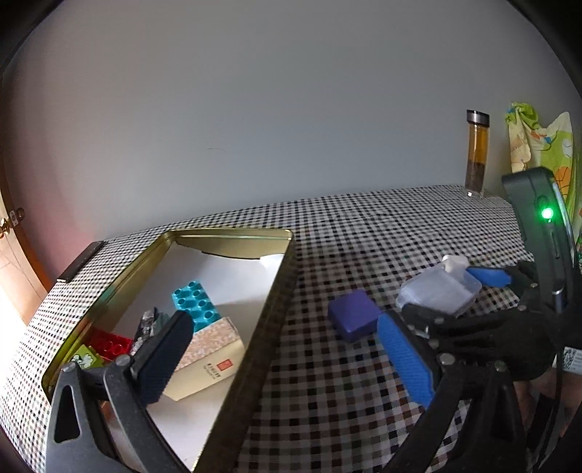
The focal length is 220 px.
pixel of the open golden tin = (233, 242)
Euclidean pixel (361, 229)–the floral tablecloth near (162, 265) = not in frame
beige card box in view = yes
